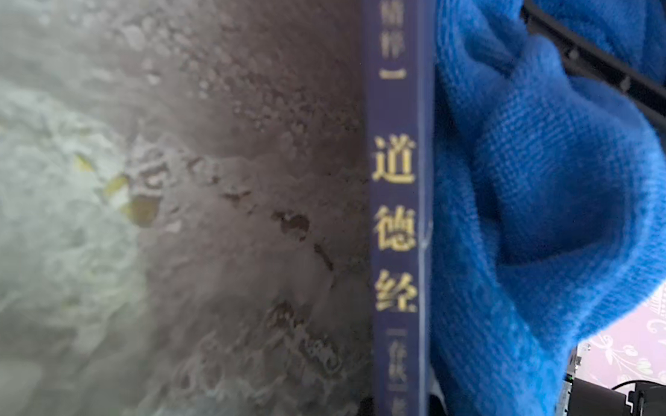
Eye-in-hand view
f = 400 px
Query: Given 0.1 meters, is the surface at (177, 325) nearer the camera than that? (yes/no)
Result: yes
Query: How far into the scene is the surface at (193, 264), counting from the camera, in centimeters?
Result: 8.0 centimeters
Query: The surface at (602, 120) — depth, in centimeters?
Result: 6.9 centimeters
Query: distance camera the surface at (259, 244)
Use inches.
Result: 3.6 inches
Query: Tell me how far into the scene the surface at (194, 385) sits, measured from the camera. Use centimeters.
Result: 8.4 centimeters
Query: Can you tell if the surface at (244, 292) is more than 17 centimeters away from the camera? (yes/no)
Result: no
